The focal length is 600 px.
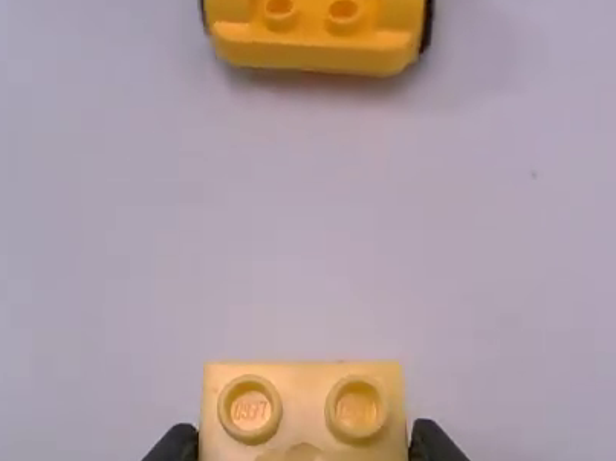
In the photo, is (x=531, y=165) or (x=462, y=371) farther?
(x=531, y=165)

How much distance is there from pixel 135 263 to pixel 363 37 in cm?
7.9

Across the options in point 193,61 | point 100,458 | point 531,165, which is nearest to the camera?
point 100,458

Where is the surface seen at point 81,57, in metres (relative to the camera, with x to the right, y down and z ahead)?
(-0.068, -0.052, 0.178)

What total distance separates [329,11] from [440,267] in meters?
0.068

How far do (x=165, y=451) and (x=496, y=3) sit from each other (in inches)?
6.17

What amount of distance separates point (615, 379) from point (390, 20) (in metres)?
0.096

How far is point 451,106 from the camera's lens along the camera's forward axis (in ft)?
0.529

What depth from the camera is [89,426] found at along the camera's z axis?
0.127 m

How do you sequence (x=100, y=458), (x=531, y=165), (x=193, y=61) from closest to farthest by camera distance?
(x=100, y=458)
(x=531, y=165)
(x=193, y=61)

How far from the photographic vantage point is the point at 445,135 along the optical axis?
0.515ft

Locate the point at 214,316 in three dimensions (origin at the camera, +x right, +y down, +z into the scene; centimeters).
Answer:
(-2.1, 2.0, 13.7)

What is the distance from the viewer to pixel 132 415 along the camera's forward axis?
0.418 ft

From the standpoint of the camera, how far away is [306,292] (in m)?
0.139

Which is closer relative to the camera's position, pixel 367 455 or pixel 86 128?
pixel 367 455

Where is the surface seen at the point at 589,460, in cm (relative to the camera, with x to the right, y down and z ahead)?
(5.6, 4.6, 11.8)

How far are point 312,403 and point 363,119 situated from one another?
0.297 ft

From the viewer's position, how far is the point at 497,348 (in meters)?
0.130

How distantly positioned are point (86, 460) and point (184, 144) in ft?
0.267

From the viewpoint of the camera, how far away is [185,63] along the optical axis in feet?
0.573

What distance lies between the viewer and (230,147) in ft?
0.522

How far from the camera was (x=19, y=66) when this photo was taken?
178mm
